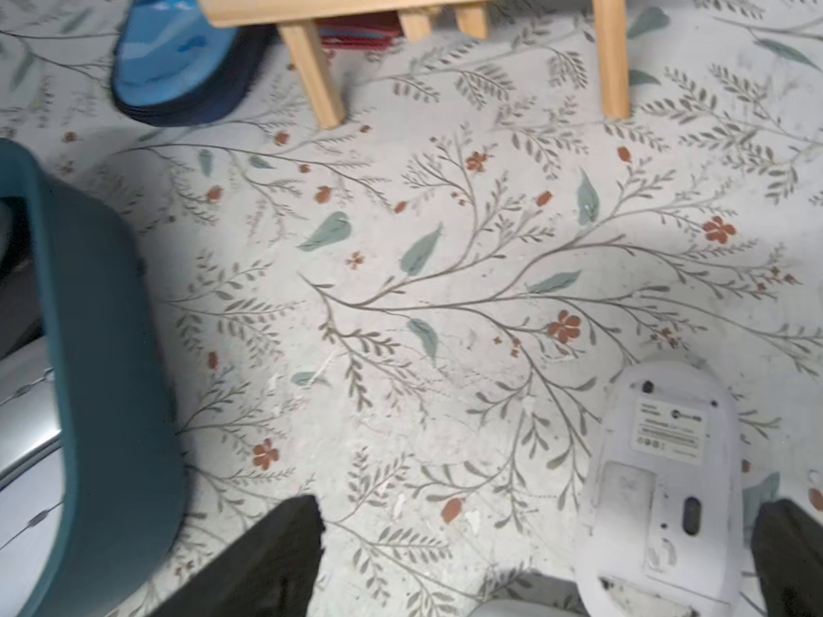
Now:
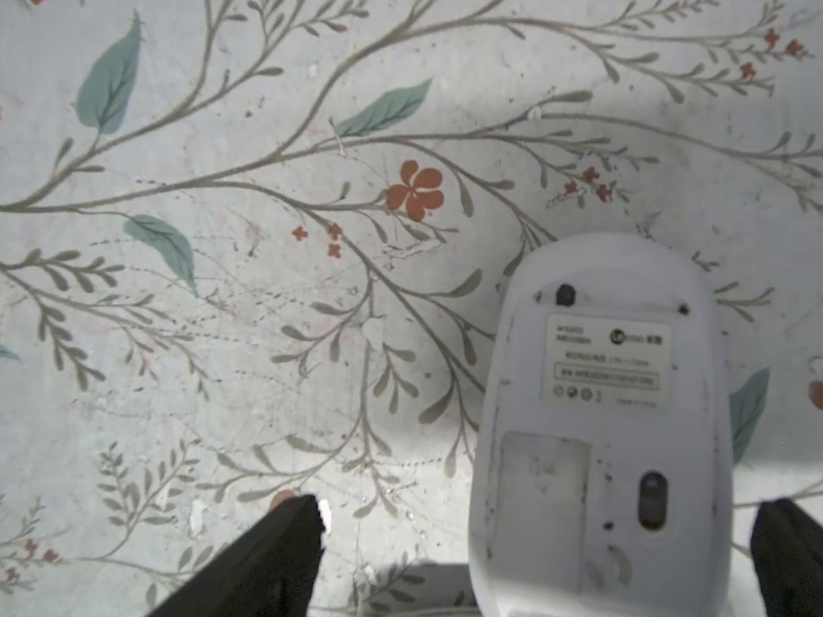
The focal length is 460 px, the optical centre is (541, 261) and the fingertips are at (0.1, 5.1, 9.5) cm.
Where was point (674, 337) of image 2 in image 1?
[708, 418]
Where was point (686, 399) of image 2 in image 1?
[713, 455]
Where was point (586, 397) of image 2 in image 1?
[655, 446]
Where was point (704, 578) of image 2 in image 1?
[722, 571]
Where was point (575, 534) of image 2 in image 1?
[643, 528]
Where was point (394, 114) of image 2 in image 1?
[559, 285]
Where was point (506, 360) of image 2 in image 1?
[611, 419]
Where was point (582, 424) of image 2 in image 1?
[652, 461]
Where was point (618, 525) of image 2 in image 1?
[670, 527]
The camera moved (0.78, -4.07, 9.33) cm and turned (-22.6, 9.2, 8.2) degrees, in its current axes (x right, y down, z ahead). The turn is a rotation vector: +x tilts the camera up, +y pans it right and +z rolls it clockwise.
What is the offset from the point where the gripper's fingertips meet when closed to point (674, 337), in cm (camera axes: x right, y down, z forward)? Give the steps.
Same point in image 1: (708, 418)
Lens distortion: small, but non-square pixels can throw off triangulation
Estimated depth ≈ 10.2 cm
Right of the camera = (x − centre x) × depth ÷ focal length = (674 − 541) × 10.2 ÷ 460 = 2.9 cm
Down from the camera = (y − centre y) × depth ÷ focal length = (337 − 261) × 10.2 ÷ 460 = 1.7 cm
From the fingertips = (right, down, depth) − fingertips = (2.9, 1.7, 10.2) − (0.1, 5.1, 9.5) = (2.8, -3.4, 0.7) cm
If I closed now, would that point be between the fingertips? no
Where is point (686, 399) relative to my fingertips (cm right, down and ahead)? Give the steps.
Same point in image 1: (713, 455)
Lens distortion: small
With the camera's turn undone = (713, 455) rotated by (22.6, -9.2, -8.2) degrees = (634, 241)
Disparity in y = 241 − 399 = -158 px
Pixels from centre = 241 − 261 = -20 px
Depth = (focal length × move down − pixels from centre × move ahead) ÷ disparity = (460 × (-4.07) − (-20) × 9.33) ÷ (-158) = (-1872.2 − (-186.6)) ÷ (-158) = -1685.6 ÷ (-158) = 10.7 cm
Right of the camera ≈ 3.3 cm
Down from the camera ≈ 3.0 cm
From the fingertips = (right, down, depth) − fingertips = (3.3, 3.0, 10.7) − (0.1, 5.1, 9.5) = (3.2, -2.1, 1.2) cm
If I closed now, would that point be between the fingertips? no
